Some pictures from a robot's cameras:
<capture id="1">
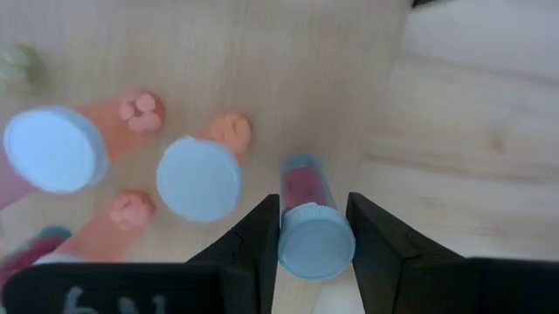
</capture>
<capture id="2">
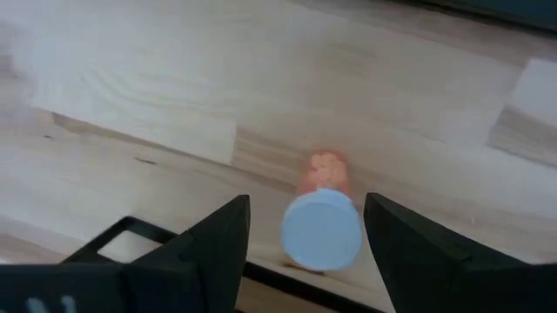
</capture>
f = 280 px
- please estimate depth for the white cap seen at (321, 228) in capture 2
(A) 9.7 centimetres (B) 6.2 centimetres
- A
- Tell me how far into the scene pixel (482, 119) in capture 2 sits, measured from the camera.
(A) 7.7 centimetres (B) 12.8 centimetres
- B
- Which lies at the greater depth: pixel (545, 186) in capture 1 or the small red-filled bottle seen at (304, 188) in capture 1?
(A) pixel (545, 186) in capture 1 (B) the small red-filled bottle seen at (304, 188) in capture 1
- A
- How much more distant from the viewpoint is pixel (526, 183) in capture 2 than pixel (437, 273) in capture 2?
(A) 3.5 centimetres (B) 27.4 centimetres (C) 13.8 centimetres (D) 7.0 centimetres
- D
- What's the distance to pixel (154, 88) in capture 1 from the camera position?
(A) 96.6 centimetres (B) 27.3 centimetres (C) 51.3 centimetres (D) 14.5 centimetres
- D
